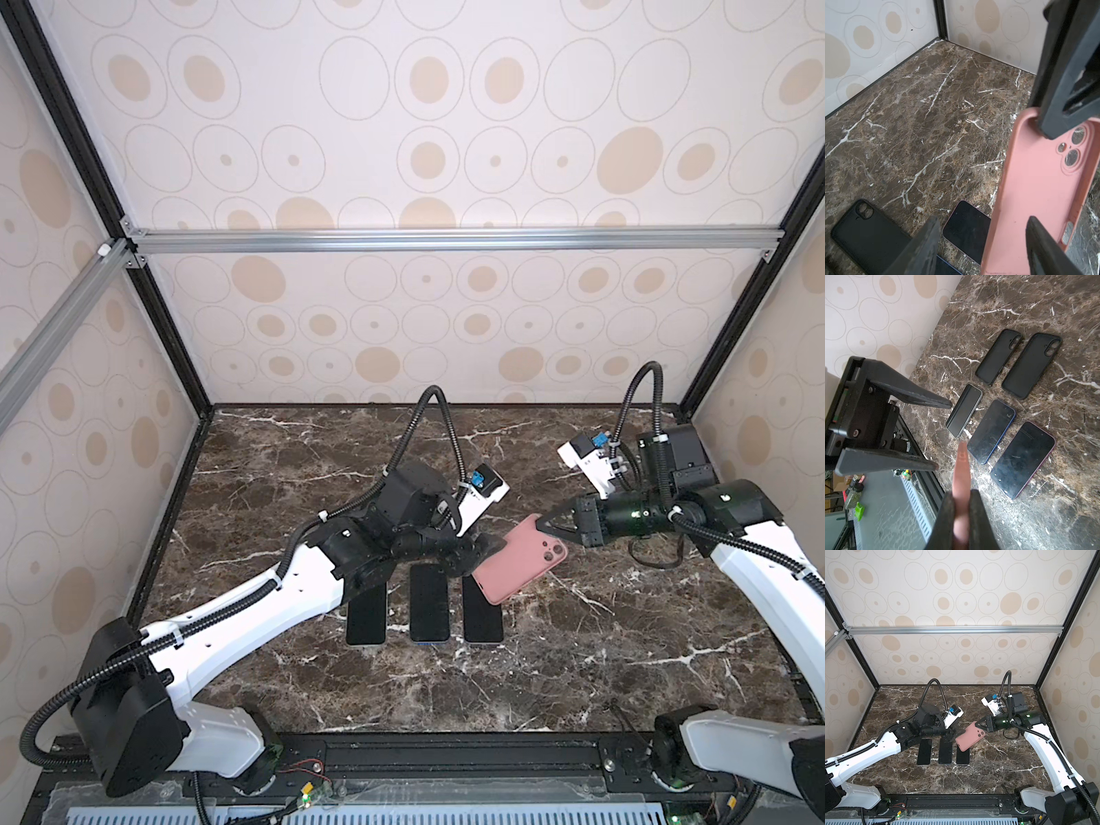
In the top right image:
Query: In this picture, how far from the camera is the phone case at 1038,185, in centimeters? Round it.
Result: 11
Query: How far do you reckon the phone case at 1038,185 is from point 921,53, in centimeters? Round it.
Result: 64
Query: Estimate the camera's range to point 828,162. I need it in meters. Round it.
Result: 0.40
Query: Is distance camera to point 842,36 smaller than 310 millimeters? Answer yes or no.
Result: No
